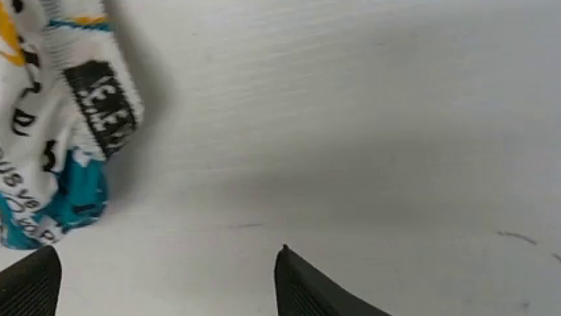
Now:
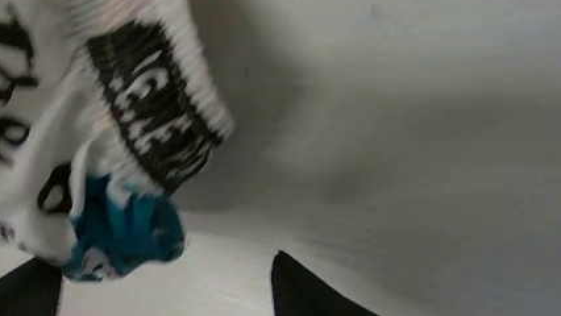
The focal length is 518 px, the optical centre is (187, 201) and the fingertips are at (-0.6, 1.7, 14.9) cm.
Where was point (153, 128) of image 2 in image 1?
[106, 116]
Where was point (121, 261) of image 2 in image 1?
[72, 214]
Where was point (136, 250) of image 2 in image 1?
[85, 203]
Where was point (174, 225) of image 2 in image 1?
[104, 188]
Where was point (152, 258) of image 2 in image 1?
[93, 209]
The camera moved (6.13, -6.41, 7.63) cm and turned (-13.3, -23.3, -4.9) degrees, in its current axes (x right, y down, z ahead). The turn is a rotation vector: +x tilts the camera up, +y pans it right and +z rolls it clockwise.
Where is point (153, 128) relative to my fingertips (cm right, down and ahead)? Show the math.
Match in image 1: (106, 116)
Lens distortion: small
Without the rotation = (106, 116) rotated by (13.3, 23.3, 4.9) degrees = (337, -18)
Shift in x = 337 - 153 = 184 px
Pixels from centre = 337 - 187 = 150 px
Depth = (focal length * move right - pixels from centre * move ahead) / shift = (518 * 6.13 - 150 * 7.63) / 184 = (3175.34 - 1144.5) / 184 = 2030.84 / 184 = 11.0 cm
Right of the camera = (x - centre x) * depth / focal length = (153 - 187) * 11.0 / 518 = -0.7 cm
Down from the camera = (y - centre y) * depth / focal length = (128 - 201) * 11.0 / 518 = -1.6 cm
Offset = (right, down, depth) - fingertips = (-0.7, -1.6, 11.0) - (-0.6, 1.7, 14.9) = (-0.1, -3.3, -3.9) cm
Between the fingers? no
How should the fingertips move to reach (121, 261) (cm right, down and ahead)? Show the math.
Match in image 1: (72, 214)
Lens distortion: small
Without the rotation = (72, 214) rotated by (13.3, 23.3, 4.9) degrees = (291, 90)
Shift in y = 90 - 261 = -171 px
Pixels from centre = 90 - 201 = -111 px
Depth = (focal length * move down - pixels from centre * move ahead) / shift = (518 * (-6.41) - (-111) * 7.63) / (-171) = (-3320.38 - (-846.93)) / (-171) = -2473.45 / (-171) = 14.5 cm
Right of the camera = (x - centre x) * depth / focal length = (121 - 187) * 14.5 / 518 = -1.8 cm
Down from the camera = (y - centre y) * depth / focal length = (261 - 201) * 14.5 / 518 = 1.7 cm
Offset = (right, down, depth) - fingertips = (-1.8, 1.7, 14.5) - (-0.6, 1.7, 14.9) = (-1.2, 0.0, -0.4) cm
Between the fingers? yes
